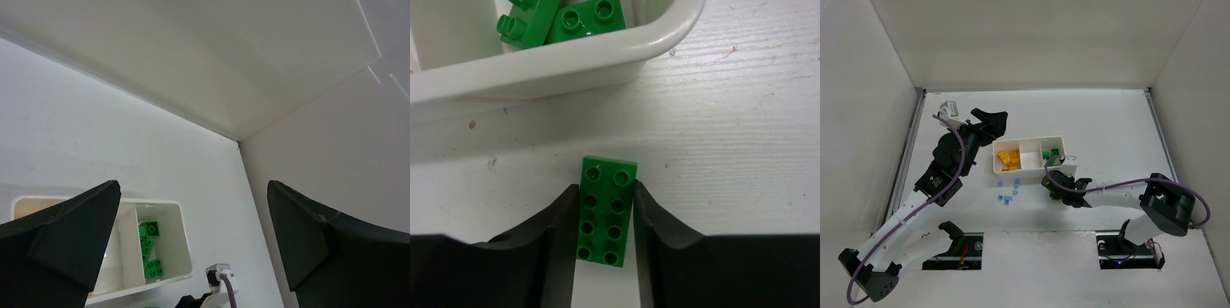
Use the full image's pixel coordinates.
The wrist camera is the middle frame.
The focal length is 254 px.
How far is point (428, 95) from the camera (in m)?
0.06
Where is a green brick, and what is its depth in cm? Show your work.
Pixel: (605, 215)
Opposite edges: (596, 262), (610, 159)
Size in pixels = √((610 − 596)² + (262 − 159)²) = 104 px
Physical size ≈ 6.1 cm
Depth = focal length × physical size ÷ size in pixels = 254 × 6.1 ÷ 104 = 14.9 cm
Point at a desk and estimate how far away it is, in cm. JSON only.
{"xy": [742, 128], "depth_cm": 14.0}
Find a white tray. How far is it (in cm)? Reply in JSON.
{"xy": [557, 61], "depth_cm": 5.3}
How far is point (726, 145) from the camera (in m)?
0.14
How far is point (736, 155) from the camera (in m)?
0.14
